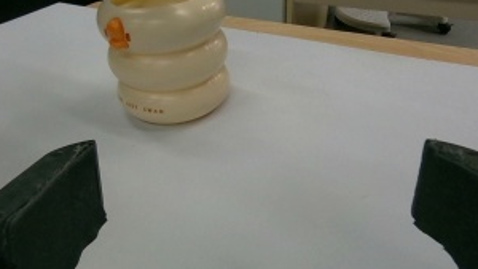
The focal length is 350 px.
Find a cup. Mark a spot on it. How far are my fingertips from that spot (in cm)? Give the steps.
Where the fingertips would meet: pixel (254, 152), depth ≈ 11.2 cm
Cup: pixel (164, 50), depth ≈ 25.6 cm
Forward = object depth - fingertip depth = 25.6 - 11.2 = 14.4 cm
Right of the fingertips ≈ -5.5 cm
Down from the fingertips ≈ -6.7 cm
Distance = √(forward² + right² + down²) = √(14.4² + (-5.5)² + (-6.7)²) = 16.8 cm
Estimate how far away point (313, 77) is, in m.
0.352
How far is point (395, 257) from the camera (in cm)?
18.7
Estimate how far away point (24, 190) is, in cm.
6.6
